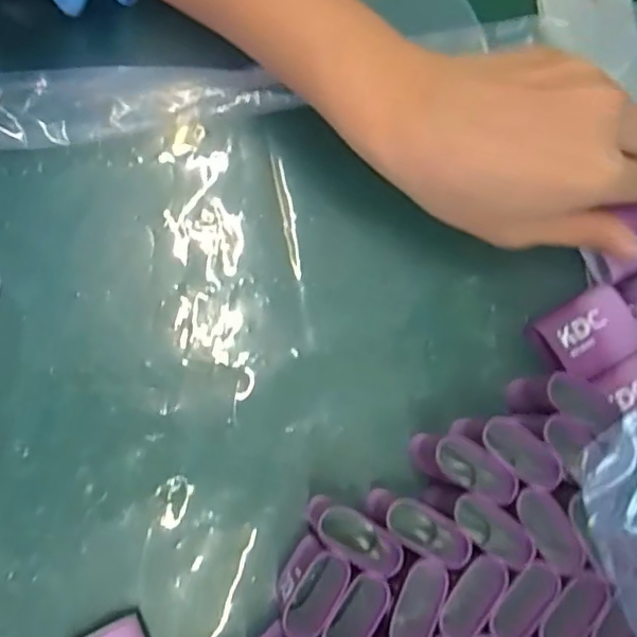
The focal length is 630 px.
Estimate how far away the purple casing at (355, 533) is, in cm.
26.2
